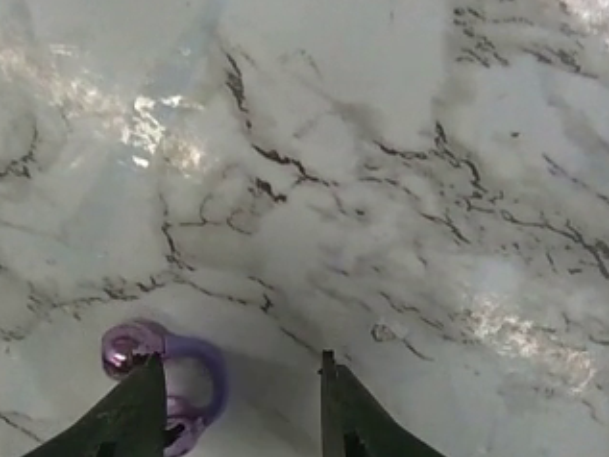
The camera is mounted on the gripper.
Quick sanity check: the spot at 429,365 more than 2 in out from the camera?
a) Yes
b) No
a
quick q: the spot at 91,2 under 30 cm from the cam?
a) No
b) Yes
b
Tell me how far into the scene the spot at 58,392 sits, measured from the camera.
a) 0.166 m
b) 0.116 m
a
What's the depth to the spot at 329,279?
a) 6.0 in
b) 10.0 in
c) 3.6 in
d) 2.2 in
a
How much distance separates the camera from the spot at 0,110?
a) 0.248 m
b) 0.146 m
b
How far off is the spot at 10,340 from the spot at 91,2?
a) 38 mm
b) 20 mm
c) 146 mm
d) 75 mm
d
